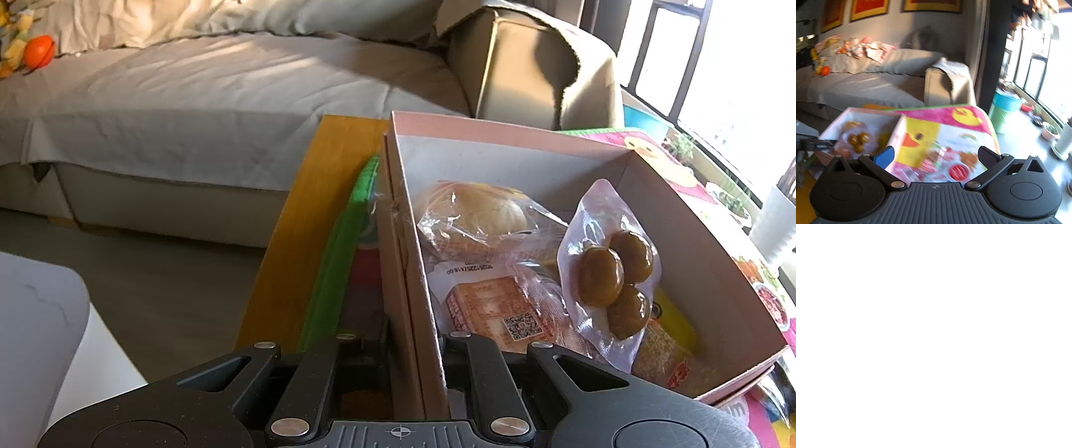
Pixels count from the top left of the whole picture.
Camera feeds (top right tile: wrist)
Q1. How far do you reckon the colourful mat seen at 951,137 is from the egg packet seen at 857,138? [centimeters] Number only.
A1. 27.3

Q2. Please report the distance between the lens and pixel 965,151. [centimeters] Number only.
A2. 35.3

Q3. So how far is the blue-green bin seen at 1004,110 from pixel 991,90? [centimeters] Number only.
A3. 27.2

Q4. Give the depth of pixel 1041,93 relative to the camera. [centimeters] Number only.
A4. 200.7

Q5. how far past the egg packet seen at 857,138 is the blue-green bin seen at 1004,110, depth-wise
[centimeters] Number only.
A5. 96.5

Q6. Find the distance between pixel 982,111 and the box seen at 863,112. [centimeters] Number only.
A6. 53.3

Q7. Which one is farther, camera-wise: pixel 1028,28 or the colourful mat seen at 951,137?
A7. pixel 1028,28

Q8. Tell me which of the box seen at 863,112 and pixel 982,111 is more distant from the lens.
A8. pixel 982,111

